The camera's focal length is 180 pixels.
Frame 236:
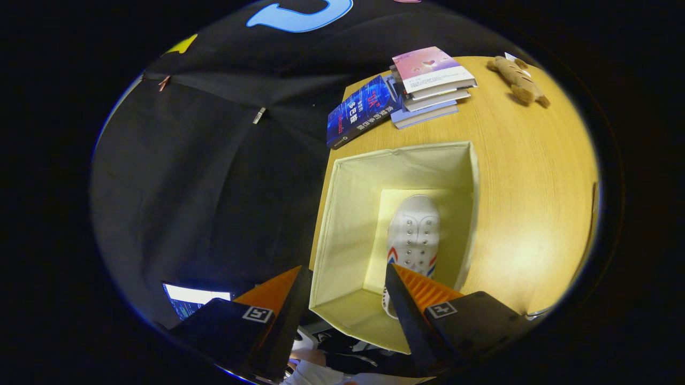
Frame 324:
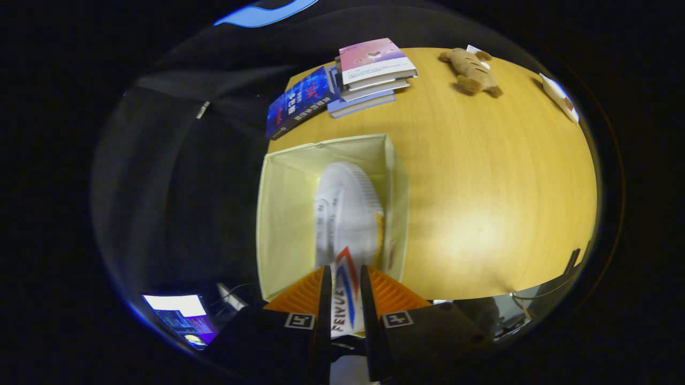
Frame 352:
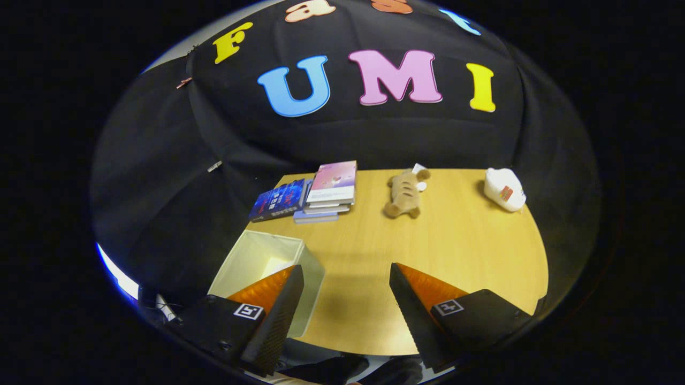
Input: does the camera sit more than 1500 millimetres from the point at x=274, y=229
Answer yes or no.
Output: No
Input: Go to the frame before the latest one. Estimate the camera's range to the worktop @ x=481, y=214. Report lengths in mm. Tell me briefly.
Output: About 254 millimetres from the camera.
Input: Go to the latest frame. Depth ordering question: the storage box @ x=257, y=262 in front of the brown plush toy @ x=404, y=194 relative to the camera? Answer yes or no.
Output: Yes
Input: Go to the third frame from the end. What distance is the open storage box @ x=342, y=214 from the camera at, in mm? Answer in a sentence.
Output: The open storage box @ x=342, y=214 sits about 285 millimetres away.
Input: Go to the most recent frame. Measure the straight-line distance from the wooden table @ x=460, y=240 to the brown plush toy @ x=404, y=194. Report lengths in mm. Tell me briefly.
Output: 257 millimetres
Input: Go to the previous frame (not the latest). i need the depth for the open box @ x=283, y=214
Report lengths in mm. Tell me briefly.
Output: Depth: 298 millimetres.
